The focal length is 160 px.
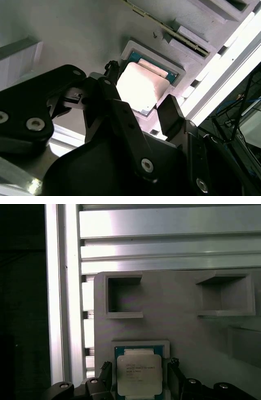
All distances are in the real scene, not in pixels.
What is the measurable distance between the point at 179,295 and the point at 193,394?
0.097 metres

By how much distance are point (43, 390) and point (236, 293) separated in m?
1.170

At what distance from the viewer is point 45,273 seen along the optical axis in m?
0.999

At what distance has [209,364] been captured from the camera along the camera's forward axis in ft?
0.557

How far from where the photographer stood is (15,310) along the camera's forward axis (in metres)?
0.993

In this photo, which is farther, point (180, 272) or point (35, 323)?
point (35, 323)

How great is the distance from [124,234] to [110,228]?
16 mm

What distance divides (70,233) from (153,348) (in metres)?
0.151

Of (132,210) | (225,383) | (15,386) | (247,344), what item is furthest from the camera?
(15,386)

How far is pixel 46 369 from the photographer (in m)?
0.977

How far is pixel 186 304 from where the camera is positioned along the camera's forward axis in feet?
0.561

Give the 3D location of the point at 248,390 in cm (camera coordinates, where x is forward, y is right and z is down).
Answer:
(17.0, 12.6, 9.2)

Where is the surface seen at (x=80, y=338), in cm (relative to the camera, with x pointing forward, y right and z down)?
(17.5, -5.3, 3.7)

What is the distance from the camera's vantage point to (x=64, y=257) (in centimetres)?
17.9

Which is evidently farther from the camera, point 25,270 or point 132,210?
point 25,270

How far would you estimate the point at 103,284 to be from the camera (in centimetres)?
13.1

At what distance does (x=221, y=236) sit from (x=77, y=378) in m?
0.225

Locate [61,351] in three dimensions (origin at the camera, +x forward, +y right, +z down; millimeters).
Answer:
(173, -74, 51)

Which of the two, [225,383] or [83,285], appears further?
[83,285]

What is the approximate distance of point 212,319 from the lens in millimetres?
171

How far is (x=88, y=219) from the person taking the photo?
17.9 cm

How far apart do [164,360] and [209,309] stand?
0.072 m

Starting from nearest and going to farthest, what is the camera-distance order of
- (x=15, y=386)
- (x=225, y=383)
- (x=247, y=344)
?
(x=225, y=383) → (x=247, y=344) → (x=15, y=386)
